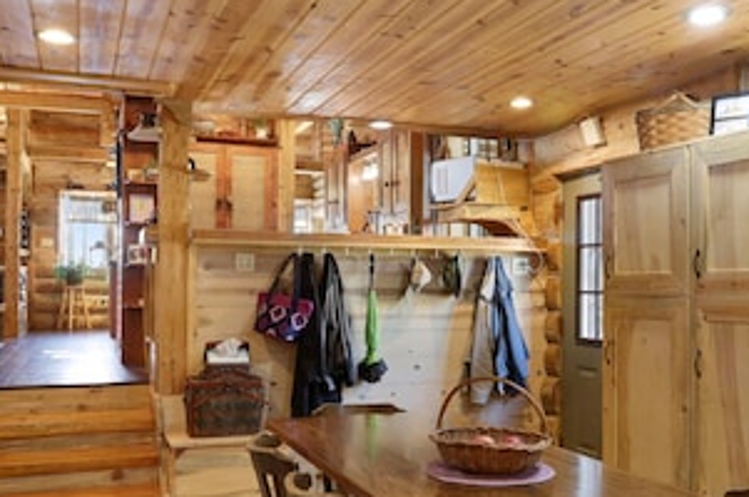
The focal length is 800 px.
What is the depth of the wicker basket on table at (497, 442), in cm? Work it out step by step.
Opposite edges: (430, 435), (549, 435)
True size ≈ 35.0 cm
Size in the image = 549 − 430 = 119 px
Distance = focal length × true size ÷ size in the image = 800 × 35.0 ÷ 119 = 235.3 cm
